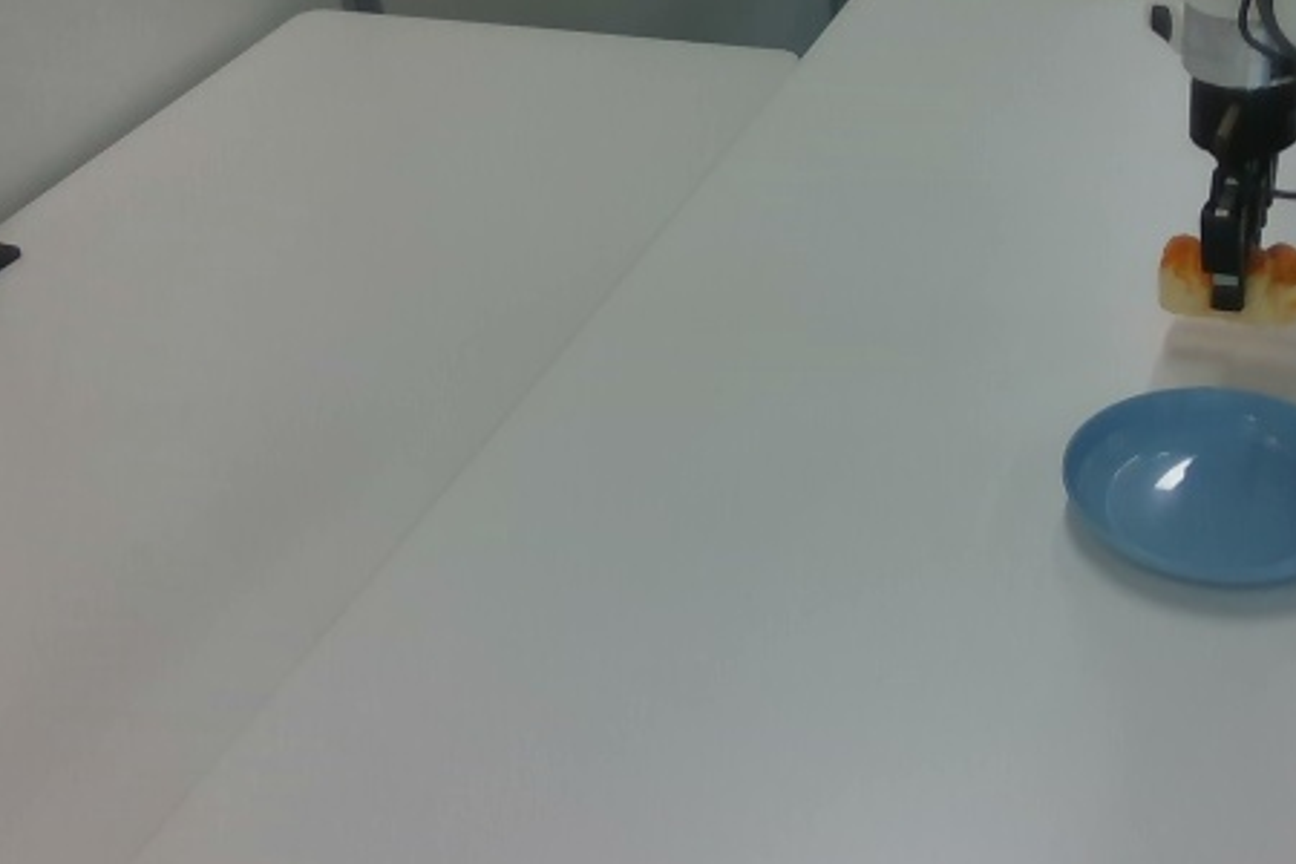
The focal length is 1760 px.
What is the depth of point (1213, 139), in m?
1.181
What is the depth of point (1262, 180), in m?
1.204
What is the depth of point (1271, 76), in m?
1.135
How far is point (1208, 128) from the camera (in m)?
1.180
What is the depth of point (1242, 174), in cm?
118.5
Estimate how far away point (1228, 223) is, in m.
1.177
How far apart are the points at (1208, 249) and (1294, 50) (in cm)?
20.4
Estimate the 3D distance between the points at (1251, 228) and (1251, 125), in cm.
8.3
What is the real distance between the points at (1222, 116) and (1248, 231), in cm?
9.2
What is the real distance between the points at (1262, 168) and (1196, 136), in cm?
6.3
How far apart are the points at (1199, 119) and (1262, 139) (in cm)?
4.5
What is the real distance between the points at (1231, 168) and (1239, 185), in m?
0.013
